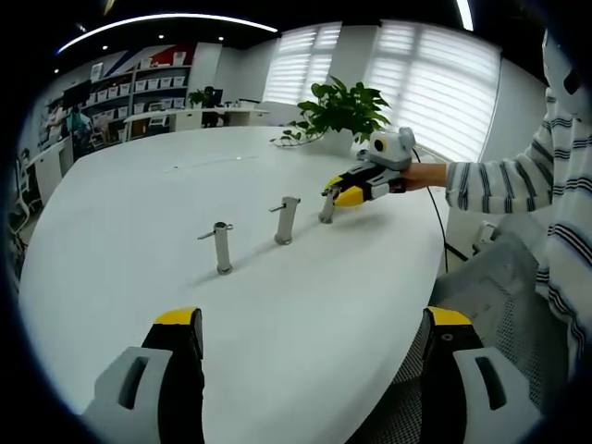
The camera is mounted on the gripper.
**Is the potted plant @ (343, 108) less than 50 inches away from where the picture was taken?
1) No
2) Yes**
2

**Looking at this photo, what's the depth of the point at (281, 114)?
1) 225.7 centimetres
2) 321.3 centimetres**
2

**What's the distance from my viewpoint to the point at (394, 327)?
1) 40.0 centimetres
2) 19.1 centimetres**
2

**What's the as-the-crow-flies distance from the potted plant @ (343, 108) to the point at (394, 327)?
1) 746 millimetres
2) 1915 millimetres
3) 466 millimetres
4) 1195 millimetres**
1

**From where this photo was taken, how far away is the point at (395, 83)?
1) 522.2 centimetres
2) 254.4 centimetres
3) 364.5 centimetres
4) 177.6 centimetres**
4

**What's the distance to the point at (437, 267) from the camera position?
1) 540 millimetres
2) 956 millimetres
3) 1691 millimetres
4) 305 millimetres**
4

